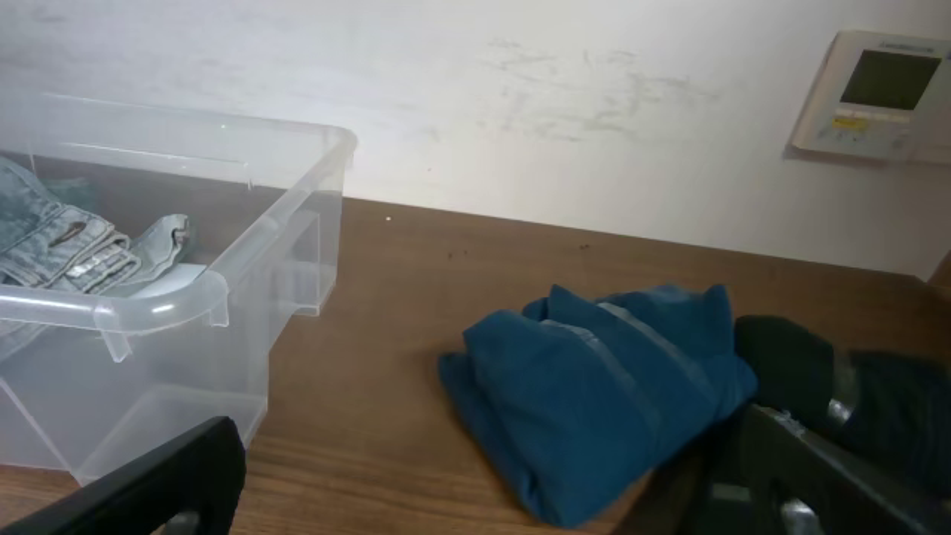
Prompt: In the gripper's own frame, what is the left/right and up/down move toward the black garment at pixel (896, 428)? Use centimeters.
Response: You'd move 28.6 centimetres right and 16.3 centimetres down.

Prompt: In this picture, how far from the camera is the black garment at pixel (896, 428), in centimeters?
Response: Estimated at 32.2 centimetres.

